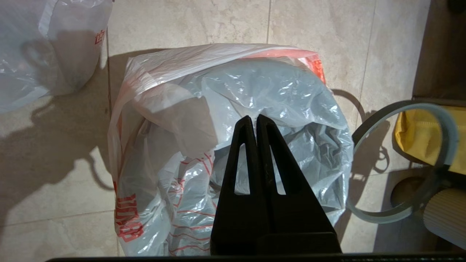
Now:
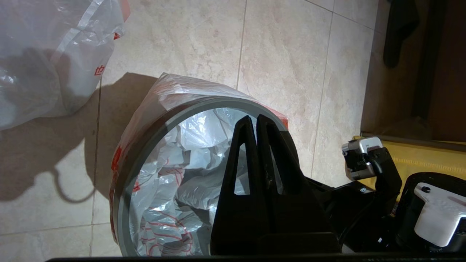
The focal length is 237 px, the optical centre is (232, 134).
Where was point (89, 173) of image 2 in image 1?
[104, 157]
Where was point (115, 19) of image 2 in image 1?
out of view
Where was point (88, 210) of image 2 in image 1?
[110, 195]
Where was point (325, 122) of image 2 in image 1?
[370, 87]
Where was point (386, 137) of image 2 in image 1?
[446, 100]
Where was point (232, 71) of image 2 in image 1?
[260, 30]
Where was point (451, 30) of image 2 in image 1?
out of view
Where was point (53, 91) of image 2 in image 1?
[51, 64]
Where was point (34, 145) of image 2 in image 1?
[43, 128]
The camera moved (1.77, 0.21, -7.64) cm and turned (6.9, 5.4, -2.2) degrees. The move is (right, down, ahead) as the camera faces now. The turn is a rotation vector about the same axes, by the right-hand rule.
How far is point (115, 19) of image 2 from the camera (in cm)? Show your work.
Match in image 1: out of view, so can't triangulate
Estimated depth ≈ 42.5 cm
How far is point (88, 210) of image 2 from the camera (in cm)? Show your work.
Match in image 1: (110, 195)
Lens distortion: small
Corrected for the turn = (110, 195) rotated by (-6.9, -5.4, 2.2) degrees = (71, 225)
Disparity in x = 71 − 88 = -17 px
Pixels from centre = 71 − 232 = -161 px
Depth = (focal length × move right − pixels from centre × move ahead) / disparity = (237 × 1.77 − (-161) × (-7.64)) / (-17) = (419.49 − 1230.04) / (-17) = -810.55 / (-17) = 47.7 cm
